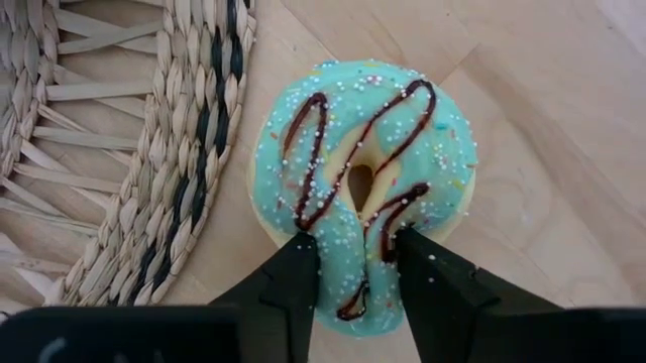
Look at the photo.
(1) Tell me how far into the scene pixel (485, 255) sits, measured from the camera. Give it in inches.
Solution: Somewhere near 4.7 in.
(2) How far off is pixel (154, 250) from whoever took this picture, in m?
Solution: I'd estimate 0.107 m.
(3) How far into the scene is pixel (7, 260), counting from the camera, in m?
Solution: It's 0.100 m away.
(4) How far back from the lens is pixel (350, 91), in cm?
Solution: Roughly 9.2 cm.
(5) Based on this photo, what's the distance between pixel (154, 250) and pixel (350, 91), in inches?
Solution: Straight line: 3.2 in.
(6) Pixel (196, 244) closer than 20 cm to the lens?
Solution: Yes.
